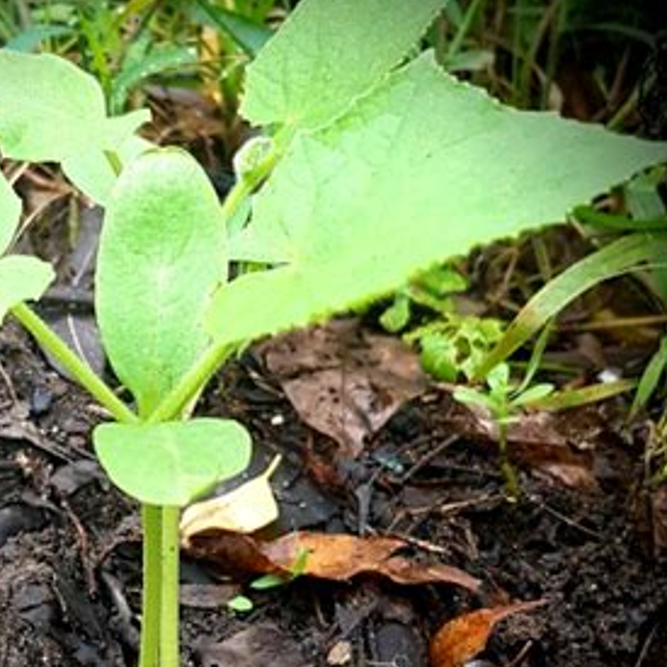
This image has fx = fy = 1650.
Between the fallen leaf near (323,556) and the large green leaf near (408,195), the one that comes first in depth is the large green leaf.
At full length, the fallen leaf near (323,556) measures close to 6.6 cm.
